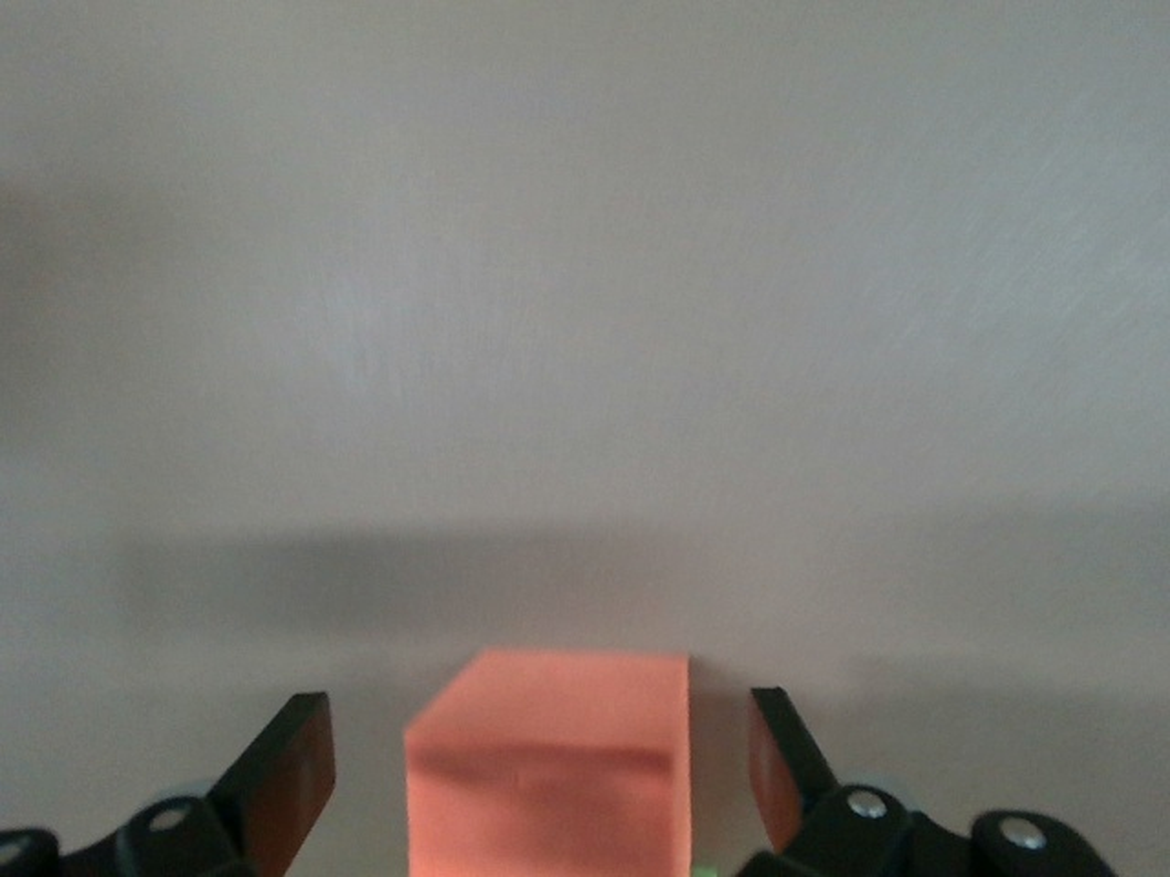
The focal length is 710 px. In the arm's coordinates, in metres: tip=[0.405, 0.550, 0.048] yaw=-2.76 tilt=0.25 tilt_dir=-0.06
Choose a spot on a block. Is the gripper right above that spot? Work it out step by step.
Block: pixel (551, 757)
Where the gripper would land: (567, 665)
Offset right in the image: about 0.006 m, after correcting for the viewing angle (in raw pixels, the point is left of the landing spot)
Offset up in the image: about -0.006 m
Image right, in the arm's axes = (cos(yaw), sin(yaw)) = (cos(-2.76), sin(-2.76)) = (-0.928, -0.372)
Image up, in the arm's axes = (-sin(yaw), cos(yaw)) = (0.372, -0.928)
Move = offset right * image right + offset up * image up = 0.006 * (-0.928, -0.372) + (-0.006) * (0.372, -0.928) = (-0.008, 0.003) m
New position = tip + move = (0.405, 0.550) + (-0.008, 0.003) = (0.397, 0.553) m
Distance to move = sqrt((-0.008)^2 + 0.003^2) = 0.009 m
Lined up (within 0.02 m)? 0.009 < 0.02, so yes
